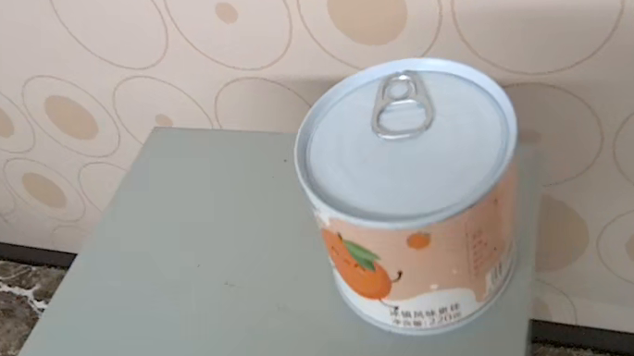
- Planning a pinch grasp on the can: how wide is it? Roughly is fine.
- 7 cm
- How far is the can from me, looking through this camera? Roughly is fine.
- 21 cm
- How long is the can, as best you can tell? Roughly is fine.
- 10 cm
